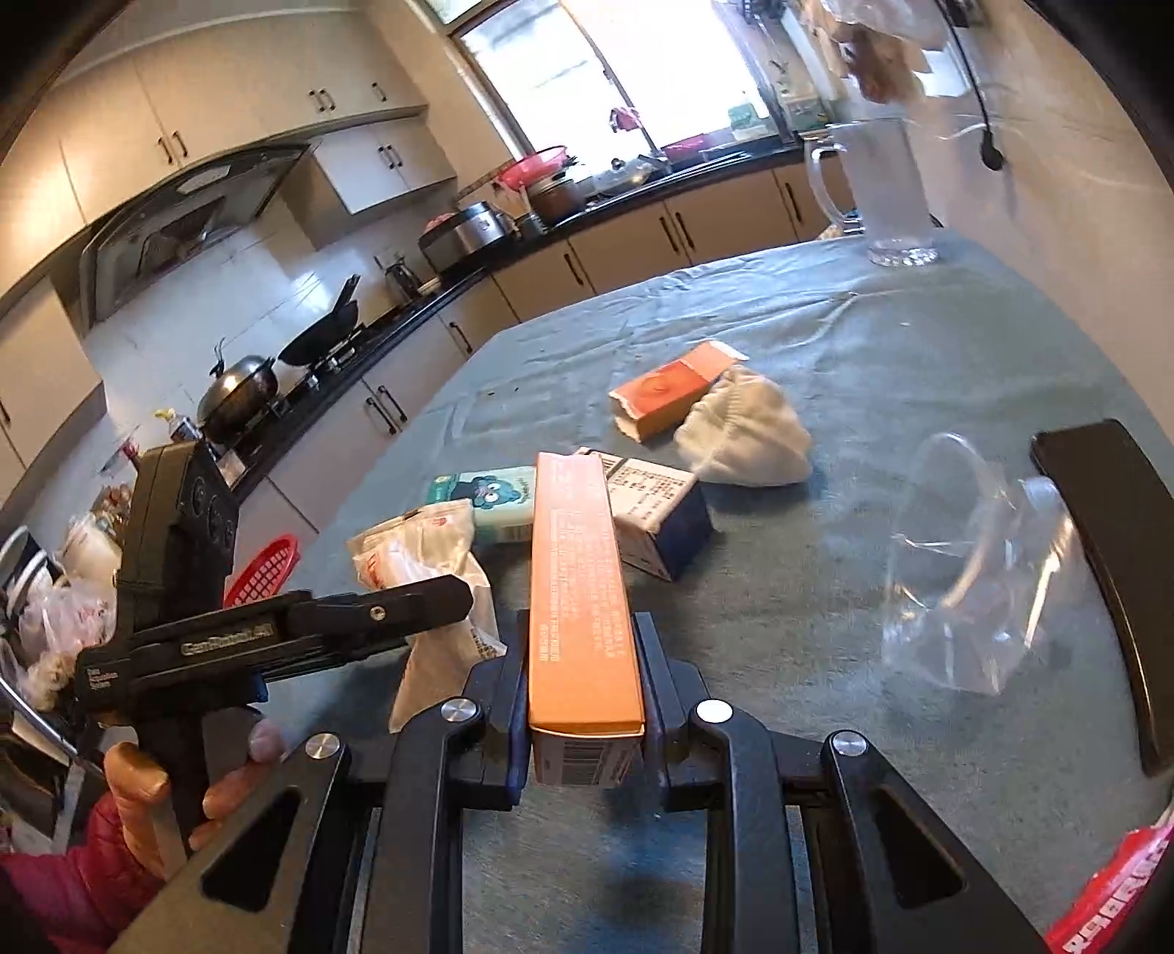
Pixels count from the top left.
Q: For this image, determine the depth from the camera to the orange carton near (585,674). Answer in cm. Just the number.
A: 8.9
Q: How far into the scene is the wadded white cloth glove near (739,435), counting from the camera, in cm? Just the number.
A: 18.1
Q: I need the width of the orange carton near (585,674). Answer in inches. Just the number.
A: 0.9
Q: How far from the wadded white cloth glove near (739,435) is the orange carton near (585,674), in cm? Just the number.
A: 13.1
